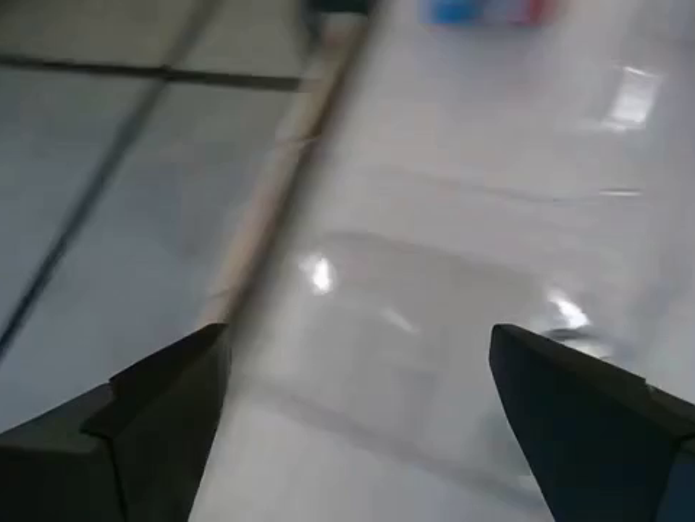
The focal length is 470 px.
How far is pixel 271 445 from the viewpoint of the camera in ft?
1.14

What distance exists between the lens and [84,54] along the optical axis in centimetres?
220.1

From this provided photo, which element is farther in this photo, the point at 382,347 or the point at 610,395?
the point at 382,347

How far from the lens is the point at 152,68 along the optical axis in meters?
2.01

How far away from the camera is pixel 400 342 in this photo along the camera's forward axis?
359 millimetres

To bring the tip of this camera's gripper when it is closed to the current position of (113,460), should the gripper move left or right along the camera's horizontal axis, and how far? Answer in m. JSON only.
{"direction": "left", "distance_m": 0.034}

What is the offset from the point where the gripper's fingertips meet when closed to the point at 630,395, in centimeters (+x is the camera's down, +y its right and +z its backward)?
(0.0, 3.8, 3.7)

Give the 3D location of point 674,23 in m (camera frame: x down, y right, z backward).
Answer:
(-0.209, 0.287, -0.425)

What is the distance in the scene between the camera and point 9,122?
2.08 metres

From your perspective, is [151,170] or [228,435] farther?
[151,170]

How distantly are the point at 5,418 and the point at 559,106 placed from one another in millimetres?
1694

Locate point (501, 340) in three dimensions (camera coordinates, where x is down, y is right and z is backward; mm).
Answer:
(17, 33, -104)

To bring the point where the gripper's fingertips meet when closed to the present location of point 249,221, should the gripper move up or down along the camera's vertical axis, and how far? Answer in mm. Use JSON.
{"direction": "up", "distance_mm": 56}

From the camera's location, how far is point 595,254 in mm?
354

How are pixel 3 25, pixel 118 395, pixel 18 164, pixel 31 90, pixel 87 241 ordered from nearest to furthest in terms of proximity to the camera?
pixel 118 395 < pixel 87 241 < pixel 18 164 < pixel 31 90 < pixel 3 25

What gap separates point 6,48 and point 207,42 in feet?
4.16

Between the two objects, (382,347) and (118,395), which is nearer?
(118,395)

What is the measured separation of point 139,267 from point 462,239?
1385mm

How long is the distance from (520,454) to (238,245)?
0.27 m

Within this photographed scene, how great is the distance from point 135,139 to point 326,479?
1811mm

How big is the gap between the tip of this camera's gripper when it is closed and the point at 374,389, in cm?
25.1

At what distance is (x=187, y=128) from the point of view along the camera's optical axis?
1.77m

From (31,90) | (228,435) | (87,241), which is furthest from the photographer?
(31,90)

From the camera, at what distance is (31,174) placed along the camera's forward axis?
1.88 meters

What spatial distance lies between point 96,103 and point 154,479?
7.554ft

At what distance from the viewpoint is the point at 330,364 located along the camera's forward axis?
364 millimetres

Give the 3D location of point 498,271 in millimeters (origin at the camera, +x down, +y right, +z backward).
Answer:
(8, 115, -365)
